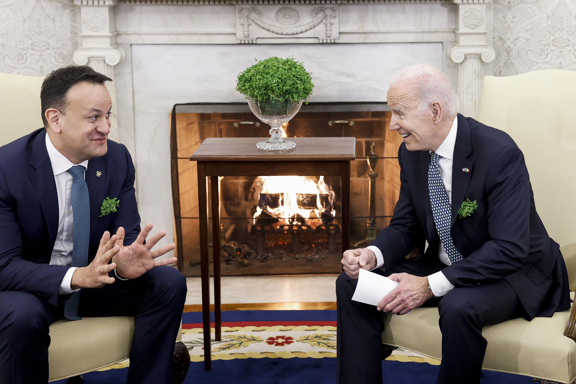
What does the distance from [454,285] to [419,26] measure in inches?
80.4

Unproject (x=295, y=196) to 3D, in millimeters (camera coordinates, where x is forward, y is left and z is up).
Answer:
(3684, -45, -30)

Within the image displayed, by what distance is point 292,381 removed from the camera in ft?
7.79

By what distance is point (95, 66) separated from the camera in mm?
3339

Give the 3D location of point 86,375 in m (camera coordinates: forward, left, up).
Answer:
(2.43, 0.83, -0.75)

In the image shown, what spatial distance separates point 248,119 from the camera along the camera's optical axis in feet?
11.7

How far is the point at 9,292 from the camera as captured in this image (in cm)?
175

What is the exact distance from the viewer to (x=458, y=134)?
76.8 inches

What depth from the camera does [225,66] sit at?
3495mm

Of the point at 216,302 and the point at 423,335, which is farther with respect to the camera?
the point at 216,302

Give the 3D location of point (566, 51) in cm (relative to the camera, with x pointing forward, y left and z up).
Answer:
(341, -159, 81)

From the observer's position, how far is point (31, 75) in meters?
3.43

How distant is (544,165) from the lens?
2.21 m

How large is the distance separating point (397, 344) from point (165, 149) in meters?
2.17

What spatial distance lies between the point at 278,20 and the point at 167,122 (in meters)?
0.89

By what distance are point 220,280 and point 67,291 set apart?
5.47 ft

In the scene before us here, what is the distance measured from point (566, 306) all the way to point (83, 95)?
65.8 inches

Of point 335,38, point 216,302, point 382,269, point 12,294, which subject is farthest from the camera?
point 335,38

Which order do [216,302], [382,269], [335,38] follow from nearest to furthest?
[382,269] < [216,302] < [335,38]

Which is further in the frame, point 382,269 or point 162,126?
point 162,126

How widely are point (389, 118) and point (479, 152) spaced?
1694 millimetres

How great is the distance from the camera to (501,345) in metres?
1.72

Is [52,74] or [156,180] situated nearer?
[52,74]
